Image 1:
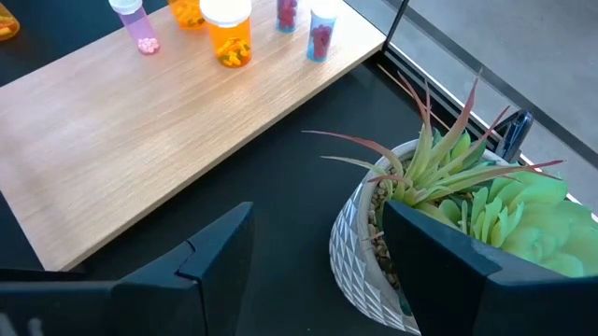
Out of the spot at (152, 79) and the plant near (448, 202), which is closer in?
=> The plant near (448, 202)
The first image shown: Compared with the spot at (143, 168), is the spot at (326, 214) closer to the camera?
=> No
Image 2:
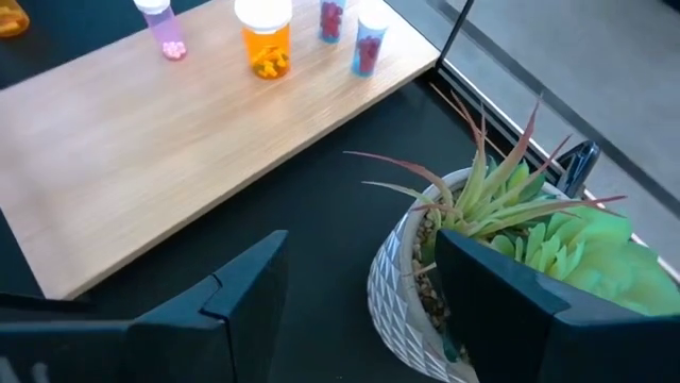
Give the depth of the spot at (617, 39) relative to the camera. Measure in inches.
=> 63.8 in
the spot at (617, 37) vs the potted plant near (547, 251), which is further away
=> The spot at (617, 37)
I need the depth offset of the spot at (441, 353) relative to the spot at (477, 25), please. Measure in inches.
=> -55.3 in
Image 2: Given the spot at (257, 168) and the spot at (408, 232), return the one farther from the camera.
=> The spot at (257, 168)
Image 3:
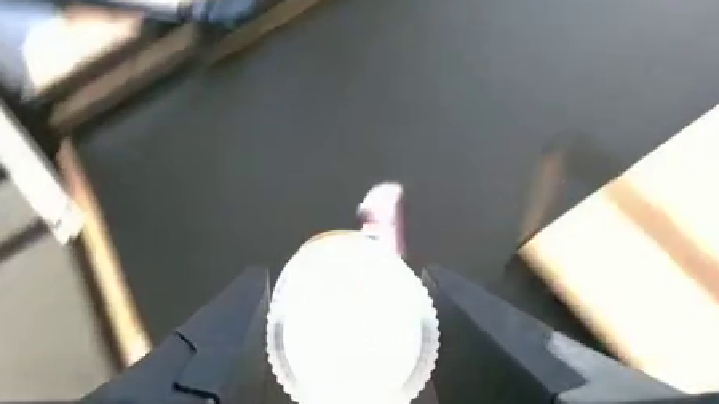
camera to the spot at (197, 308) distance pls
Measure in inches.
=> 16.7 in
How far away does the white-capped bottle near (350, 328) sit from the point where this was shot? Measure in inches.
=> 3.5 in
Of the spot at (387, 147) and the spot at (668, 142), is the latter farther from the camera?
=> No
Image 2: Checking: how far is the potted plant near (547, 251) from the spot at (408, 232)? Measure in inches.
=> 2.7 in
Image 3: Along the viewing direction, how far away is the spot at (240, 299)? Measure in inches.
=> 3.5 in
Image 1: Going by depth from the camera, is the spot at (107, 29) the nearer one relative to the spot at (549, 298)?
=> No
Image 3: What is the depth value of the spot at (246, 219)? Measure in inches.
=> 17.7 in
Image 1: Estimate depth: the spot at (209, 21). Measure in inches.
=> 10.5 in
